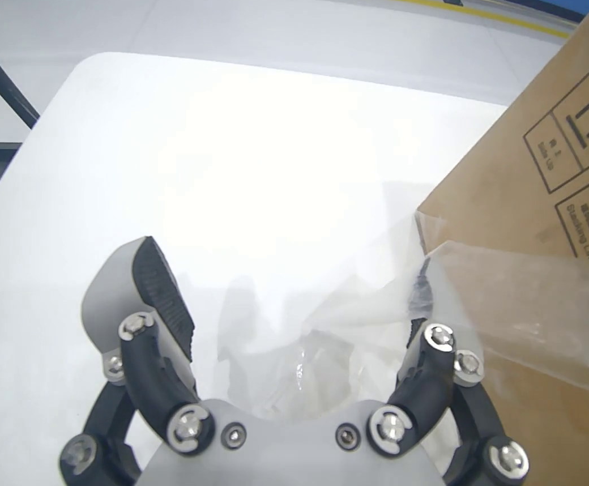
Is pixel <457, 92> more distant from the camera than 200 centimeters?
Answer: no
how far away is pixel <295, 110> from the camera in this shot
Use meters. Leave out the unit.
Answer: 0.266
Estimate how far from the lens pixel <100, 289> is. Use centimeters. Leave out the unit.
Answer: 8.5
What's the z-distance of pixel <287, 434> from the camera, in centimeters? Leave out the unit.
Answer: 5.8
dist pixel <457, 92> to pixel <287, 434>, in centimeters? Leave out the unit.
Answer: 163.6
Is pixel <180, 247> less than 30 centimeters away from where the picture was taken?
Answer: yes
